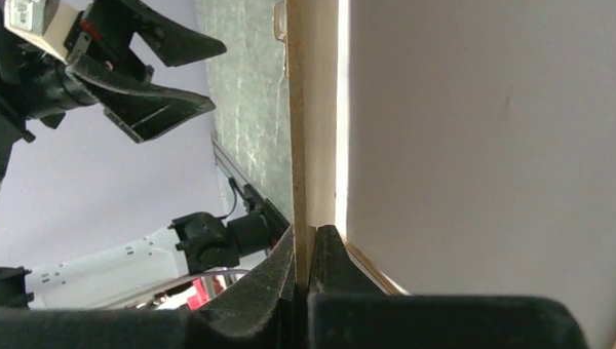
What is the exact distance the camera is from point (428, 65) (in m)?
0.302

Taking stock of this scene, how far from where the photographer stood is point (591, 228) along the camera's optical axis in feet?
0.736

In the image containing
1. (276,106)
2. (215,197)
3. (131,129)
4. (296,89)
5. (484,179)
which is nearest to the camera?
(296,89)

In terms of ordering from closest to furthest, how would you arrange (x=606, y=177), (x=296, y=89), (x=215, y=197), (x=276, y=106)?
(x=296, y=89), (x=606, y=177), (x=276, y=106), (x=215, y=197)

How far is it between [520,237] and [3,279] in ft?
1.962

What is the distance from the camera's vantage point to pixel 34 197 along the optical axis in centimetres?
83.4

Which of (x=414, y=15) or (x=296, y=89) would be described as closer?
(x=296, y=89)

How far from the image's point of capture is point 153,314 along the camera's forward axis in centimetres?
3.4

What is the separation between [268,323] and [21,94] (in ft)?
1.575

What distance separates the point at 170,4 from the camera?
2.596 ft

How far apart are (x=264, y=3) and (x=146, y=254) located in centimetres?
36.9

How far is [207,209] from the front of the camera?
102.0cm

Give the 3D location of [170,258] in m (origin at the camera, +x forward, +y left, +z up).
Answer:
(0.636, 0.192, -0.118)

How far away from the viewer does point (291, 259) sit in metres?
0.107

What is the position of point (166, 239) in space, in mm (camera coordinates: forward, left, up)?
(650, 202, -94)

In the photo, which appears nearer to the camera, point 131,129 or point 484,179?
point 484,179

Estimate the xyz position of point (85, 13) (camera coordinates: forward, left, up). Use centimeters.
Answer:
(41.3, 20.1, 14.6)

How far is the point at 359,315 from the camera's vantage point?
33 mm

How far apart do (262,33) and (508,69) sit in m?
0.368

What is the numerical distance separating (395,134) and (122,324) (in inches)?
13.36

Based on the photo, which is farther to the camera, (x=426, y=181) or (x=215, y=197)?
(x=215, y=197)

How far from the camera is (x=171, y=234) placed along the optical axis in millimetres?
657

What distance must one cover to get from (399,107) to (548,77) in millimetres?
131
